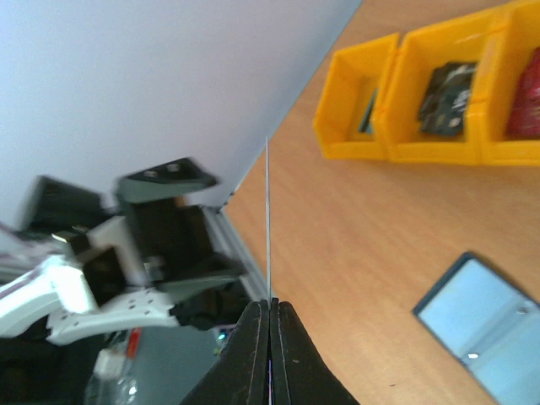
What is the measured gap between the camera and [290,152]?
0.693 meters

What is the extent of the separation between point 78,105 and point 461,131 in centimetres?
64.3

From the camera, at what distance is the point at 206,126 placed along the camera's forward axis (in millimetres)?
751

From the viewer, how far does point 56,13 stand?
20.85 inches

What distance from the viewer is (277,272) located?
616 millimetres

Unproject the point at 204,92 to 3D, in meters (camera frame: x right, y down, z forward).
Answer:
(-0.135, -0.230, 0.708)

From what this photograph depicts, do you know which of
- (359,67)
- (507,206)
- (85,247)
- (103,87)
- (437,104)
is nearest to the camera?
(85,247)

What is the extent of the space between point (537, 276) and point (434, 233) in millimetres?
115

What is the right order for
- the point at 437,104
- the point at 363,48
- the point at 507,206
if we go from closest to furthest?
1. the point at 507,206
2. the point at 437,104
3. the point at 363,48

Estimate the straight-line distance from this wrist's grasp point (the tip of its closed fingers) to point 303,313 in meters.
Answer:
0.478

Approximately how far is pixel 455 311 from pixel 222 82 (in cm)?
59.5

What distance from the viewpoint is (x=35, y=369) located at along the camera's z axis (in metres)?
3.575

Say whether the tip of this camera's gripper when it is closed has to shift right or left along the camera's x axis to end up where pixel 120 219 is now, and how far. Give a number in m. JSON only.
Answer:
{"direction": "left", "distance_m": 0.134}

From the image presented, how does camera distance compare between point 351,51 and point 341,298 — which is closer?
point 341,298

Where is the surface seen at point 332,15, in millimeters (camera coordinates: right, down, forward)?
(146, -414, 738)

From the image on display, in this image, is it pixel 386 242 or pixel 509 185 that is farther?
pixel 386 242

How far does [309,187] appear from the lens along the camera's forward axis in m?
0.622

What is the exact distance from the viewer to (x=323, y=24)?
0.740 meters

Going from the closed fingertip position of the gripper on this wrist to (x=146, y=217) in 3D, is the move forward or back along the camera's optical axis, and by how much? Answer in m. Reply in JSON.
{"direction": "forward", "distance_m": 0.179}

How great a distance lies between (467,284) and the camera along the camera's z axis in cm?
38.1

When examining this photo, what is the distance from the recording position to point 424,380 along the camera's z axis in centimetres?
38.8

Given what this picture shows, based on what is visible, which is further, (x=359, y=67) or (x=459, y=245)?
(x=359, y=67)

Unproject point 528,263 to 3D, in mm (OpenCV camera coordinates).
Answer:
(280, 68, 352)

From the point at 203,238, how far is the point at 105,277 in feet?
0.301

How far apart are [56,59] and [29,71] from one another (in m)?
0.049

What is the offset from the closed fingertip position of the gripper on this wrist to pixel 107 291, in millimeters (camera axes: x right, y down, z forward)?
(-122, 36, 155)

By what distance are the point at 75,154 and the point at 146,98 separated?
182 mm
